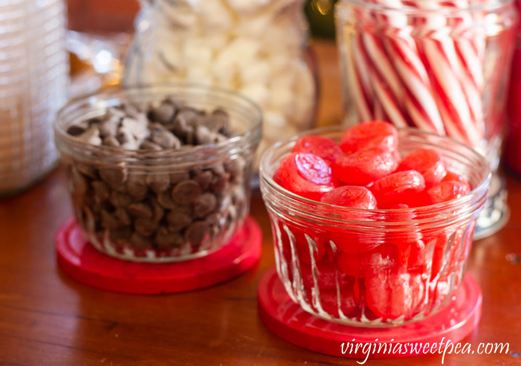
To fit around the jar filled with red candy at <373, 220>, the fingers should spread 9.0 centimetres.
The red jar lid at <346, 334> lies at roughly 42.6 centimetres from the camera.
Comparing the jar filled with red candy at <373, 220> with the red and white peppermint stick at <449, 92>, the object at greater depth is the red and white peppermint stick.
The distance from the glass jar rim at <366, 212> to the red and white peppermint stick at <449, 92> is 12.3 centimetres.
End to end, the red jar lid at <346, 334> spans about 9.6 centimetres.
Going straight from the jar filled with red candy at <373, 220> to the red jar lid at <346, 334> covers 5.8 centimetres.
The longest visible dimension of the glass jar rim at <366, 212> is 9.7 centimetres.
